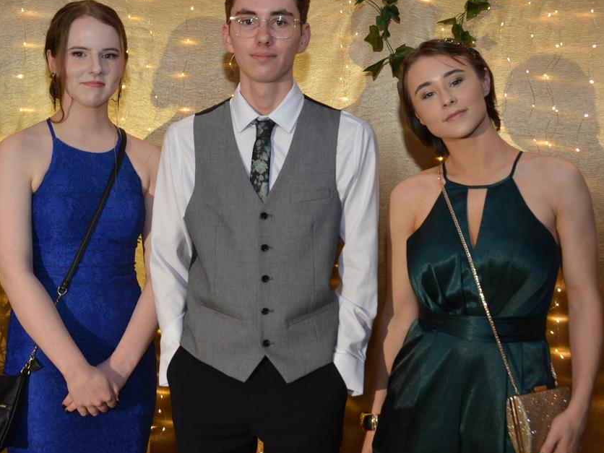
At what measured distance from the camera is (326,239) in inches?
78.0

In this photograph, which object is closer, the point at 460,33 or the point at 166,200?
the point at 166,200

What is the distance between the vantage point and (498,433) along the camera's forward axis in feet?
6.60

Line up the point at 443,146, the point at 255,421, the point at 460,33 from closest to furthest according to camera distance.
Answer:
the point at 255,421, the point at 443,146, the point at 460,33

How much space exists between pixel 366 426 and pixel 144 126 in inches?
63.2

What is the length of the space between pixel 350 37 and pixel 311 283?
1.45 m

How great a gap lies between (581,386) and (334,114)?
101 cm

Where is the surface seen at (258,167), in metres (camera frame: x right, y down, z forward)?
(-0.12, -0.16, 2.00)

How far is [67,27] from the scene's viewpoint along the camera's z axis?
222cm

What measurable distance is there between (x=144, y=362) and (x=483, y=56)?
1.82m

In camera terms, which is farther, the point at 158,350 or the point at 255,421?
the point at 158,350

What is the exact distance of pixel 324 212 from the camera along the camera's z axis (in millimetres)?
1980

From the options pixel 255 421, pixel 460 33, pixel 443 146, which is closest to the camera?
pixel 255 421

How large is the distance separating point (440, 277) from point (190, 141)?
81cm

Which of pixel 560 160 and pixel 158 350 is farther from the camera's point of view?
pixel 158 350

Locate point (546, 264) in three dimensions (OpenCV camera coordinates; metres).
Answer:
(0.68, 0.11, 2.04)

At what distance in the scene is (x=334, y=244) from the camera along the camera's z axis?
2.01m

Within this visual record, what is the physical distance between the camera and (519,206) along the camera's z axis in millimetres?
2072

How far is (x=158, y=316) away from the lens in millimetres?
2088

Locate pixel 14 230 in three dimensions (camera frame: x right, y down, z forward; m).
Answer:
(-0.83, 0.01, 2.12)

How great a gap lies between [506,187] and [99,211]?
1.21 meters

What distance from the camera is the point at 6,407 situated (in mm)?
2100

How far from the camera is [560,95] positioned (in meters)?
2.98
